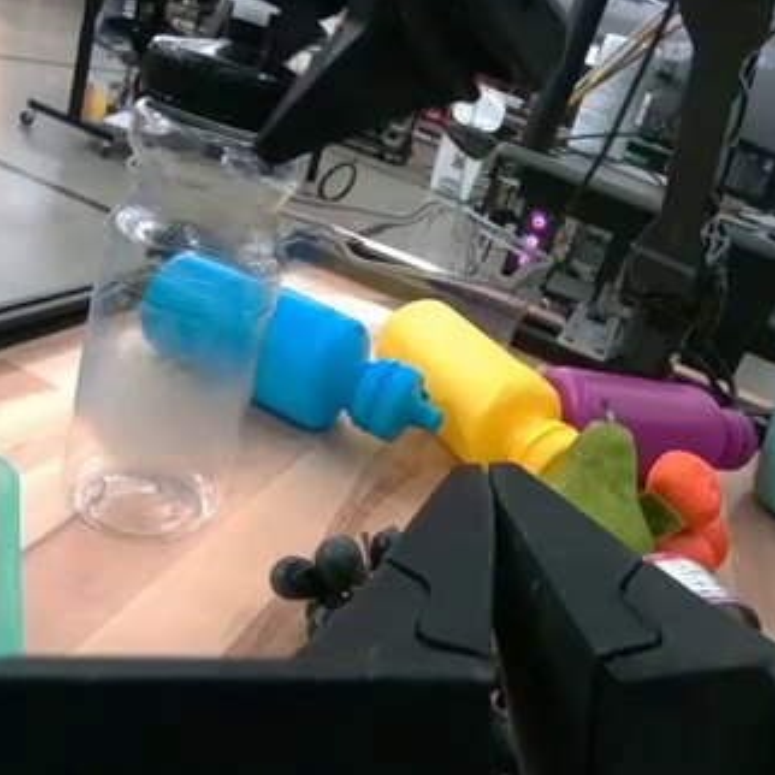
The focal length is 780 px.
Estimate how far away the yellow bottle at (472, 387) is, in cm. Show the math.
Real size ≈ 5.6 cm
Edges: (443, 417), (506, 354)
Size in pixels = √((506 − 443)² + (417 − 354)²) = 89 px
Distance = focal length × real size ÷ size in pixels = 780 × 5.6 ÷ 89 = 49.1 cm
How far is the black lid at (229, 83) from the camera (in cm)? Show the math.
Real size ≈ 4.9 cm
Edges: (146, 56), (278, 100)
Size in pixels = √((278 − 146)² + (100 − 56)²) = 139 px
Distance = focal length × real size ÷ size in pixels = 780 × 4.9 ÷ 139 = 27.5 cm
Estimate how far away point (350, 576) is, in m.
0.325
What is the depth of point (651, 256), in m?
0.701
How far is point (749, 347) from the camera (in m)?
1.057
